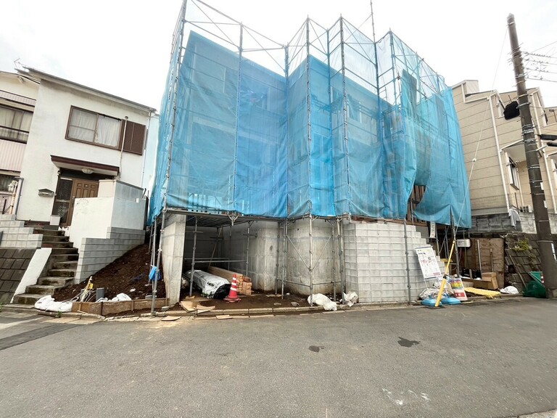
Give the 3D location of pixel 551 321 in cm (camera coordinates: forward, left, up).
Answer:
(574, -711, -294)

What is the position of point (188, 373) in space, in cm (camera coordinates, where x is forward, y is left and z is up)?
(305, 124, -227)

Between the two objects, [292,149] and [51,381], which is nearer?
[51,381]

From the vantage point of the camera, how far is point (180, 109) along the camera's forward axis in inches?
262

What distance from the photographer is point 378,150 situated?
330 inches

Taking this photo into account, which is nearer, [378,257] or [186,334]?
[186,334]

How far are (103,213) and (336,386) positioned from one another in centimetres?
949

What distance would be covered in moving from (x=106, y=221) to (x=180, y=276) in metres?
4.37

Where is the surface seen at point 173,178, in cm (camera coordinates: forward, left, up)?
(639, 304, 89)

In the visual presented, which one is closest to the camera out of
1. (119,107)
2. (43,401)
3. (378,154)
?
(43,401)

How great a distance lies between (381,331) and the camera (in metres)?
4.78

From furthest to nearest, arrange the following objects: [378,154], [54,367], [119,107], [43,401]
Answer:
1. [119,107]
2. [378,154]
3. [54,367]
4. [43,401]

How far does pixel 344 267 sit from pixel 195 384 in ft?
18.8

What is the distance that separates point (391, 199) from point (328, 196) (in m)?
2.40

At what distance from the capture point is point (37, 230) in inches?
331

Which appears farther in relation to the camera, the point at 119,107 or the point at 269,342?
the point at 119,107

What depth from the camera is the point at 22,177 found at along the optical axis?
32.4ft

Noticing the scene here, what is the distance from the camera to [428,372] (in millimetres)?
3186

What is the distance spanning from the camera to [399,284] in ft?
24.0

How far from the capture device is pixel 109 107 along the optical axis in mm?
12477

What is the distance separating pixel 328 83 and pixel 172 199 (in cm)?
703

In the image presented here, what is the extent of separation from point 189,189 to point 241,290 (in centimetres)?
374

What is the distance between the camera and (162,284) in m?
7.21
